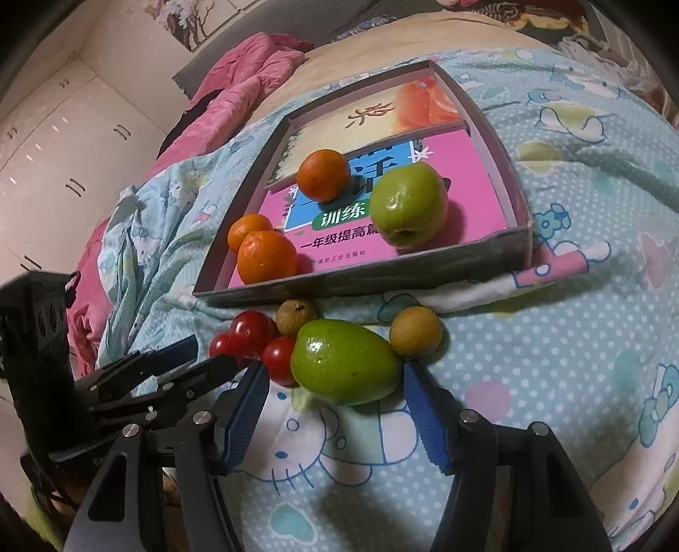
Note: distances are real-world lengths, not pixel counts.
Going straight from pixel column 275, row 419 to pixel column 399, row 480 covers 3.2 inches.
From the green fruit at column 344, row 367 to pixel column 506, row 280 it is 3.1 inches.
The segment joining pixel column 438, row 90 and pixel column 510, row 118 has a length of 3.8 inches.
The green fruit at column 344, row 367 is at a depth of 4.2 inches.
